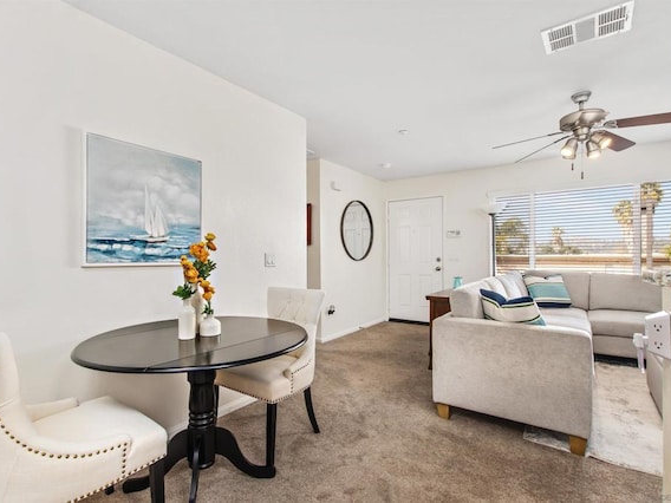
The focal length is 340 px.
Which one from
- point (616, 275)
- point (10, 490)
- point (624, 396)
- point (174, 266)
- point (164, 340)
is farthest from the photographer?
point (616, 275)

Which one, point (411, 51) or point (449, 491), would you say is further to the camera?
point (411, 51)

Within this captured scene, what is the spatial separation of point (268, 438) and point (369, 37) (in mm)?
2329

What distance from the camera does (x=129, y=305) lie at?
6.30ft

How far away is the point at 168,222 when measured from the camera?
6.86 feet

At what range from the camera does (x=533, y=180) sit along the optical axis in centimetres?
483

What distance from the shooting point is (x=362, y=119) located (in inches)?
129

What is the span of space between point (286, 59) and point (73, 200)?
1.53 meters

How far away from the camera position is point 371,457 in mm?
1918

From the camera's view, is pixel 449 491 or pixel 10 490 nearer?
pixel 10 490

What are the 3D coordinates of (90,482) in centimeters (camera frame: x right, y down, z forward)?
(-79, 74, 107)

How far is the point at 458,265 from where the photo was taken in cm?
533

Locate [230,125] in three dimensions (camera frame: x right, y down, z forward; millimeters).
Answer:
(-789, -943, 2550)

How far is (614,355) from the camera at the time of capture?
11.8ft

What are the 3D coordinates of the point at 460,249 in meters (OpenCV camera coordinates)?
(1.90, -0.03, 5.32)

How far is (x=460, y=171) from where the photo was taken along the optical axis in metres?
5.35

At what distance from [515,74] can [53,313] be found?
320 centimetres

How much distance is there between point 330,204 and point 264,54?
257 centimetres

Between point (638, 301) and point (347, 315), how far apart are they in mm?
3365

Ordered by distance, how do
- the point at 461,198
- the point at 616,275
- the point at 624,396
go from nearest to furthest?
the point at 624,396 → the point at 616,275 → the point at 461,198

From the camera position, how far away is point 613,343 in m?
3.57

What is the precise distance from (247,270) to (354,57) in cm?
169

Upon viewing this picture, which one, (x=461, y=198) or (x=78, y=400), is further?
(x=461, y=198)
